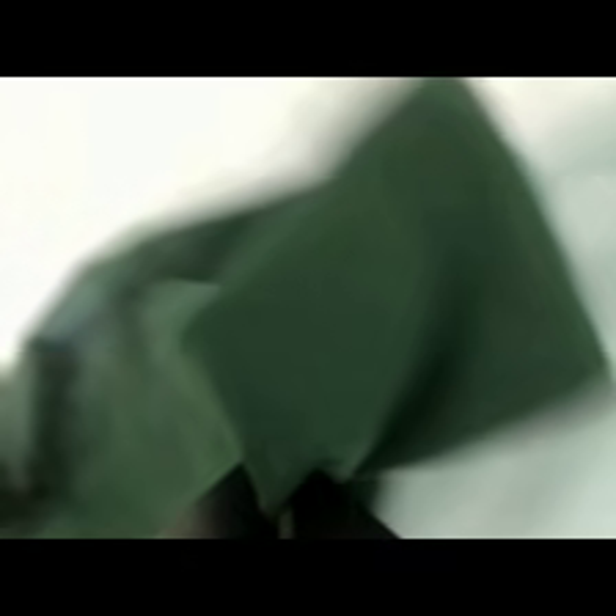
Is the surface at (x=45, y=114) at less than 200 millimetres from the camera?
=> No.
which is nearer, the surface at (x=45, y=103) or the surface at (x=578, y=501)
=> The surface at (x=578, y=501).
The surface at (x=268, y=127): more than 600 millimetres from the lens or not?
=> No.
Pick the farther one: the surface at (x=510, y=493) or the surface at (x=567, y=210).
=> The surface at (x=510, y=493).
